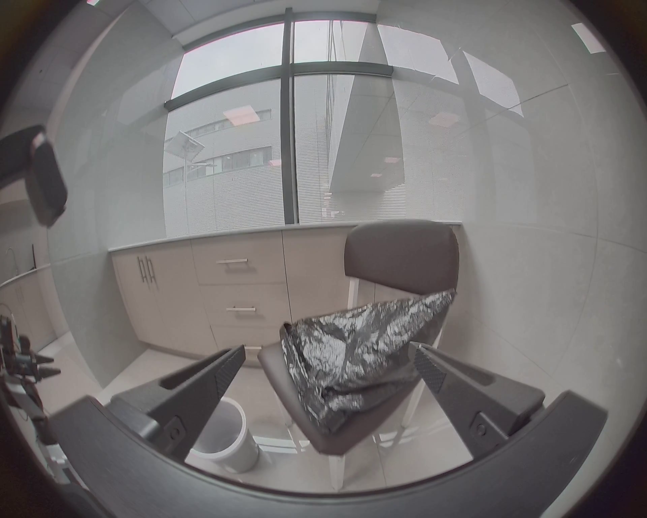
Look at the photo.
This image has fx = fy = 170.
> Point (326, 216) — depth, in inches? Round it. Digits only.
43
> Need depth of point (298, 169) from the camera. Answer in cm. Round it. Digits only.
105
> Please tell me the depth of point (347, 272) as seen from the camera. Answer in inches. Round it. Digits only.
26
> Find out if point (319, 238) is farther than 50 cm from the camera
yes
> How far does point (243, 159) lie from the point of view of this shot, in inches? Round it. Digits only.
40
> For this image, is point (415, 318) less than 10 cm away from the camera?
no
